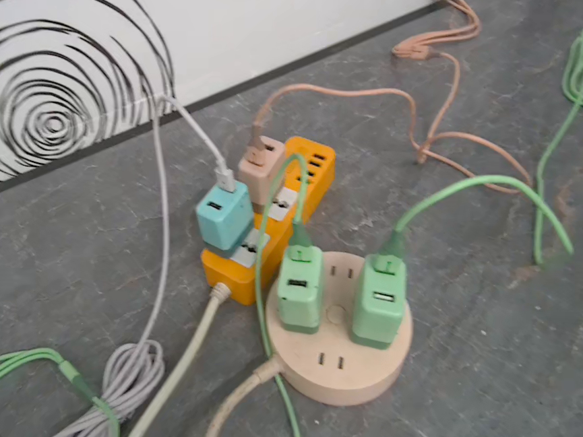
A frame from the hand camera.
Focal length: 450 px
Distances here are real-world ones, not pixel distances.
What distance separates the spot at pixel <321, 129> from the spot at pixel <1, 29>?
Approximately 337 mm.

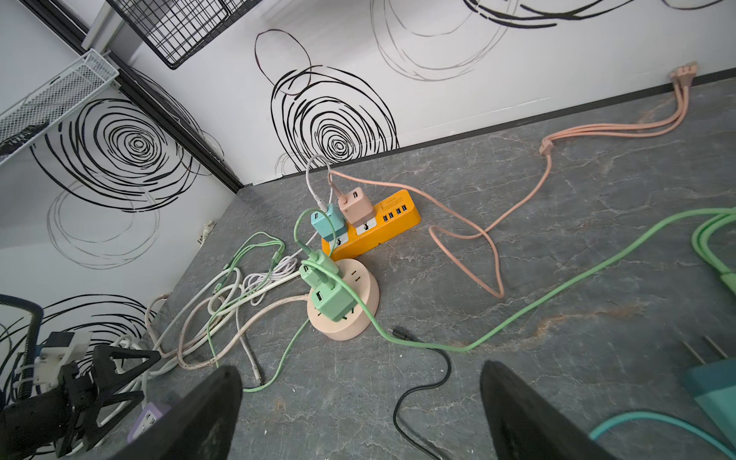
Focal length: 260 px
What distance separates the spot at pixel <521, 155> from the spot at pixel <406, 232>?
Approximately 191 mm.

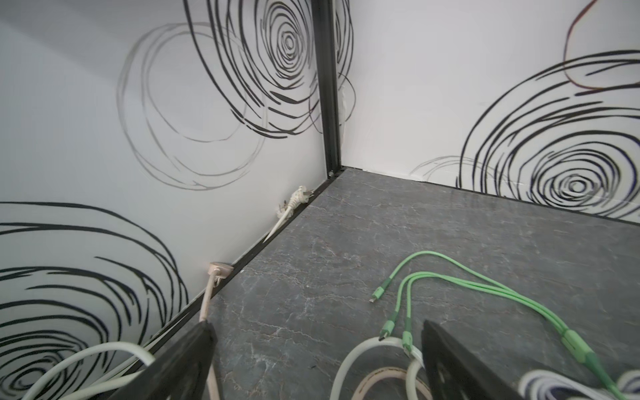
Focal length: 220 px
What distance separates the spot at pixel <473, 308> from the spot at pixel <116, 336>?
Approximately 411 mm.

